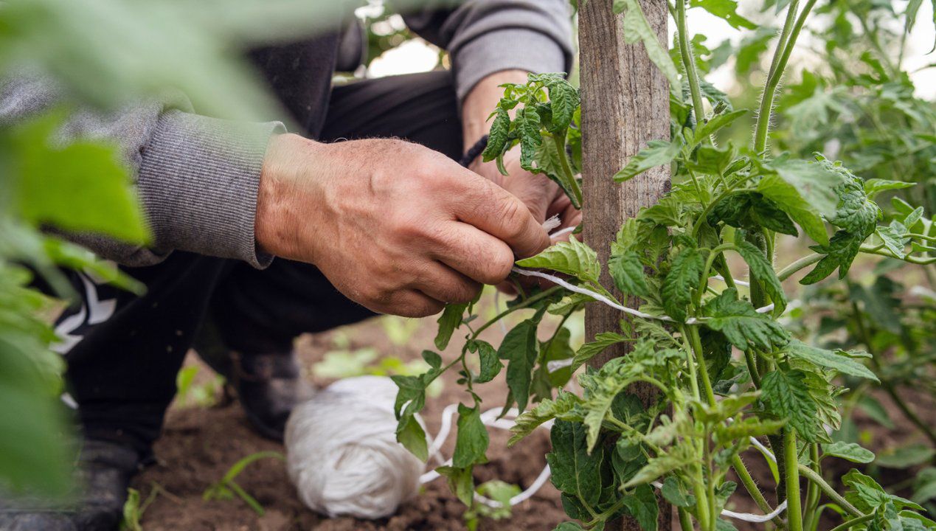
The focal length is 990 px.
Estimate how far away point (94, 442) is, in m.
0.84
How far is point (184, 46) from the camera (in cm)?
30.7
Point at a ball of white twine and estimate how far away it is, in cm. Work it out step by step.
Pixel: (351, 451)
Endpoints: (333, 384), (369, 517)
Size in pixels = sqrt((369 - 333)^2 + (517 - 384)^2) = 138 px
Actual size ≈ 11.5 cm
Depth = focal length * actual size / size in pixels = 990 * 11.5 / 138 = 82.5 cm
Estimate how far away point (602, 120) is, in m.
0.57
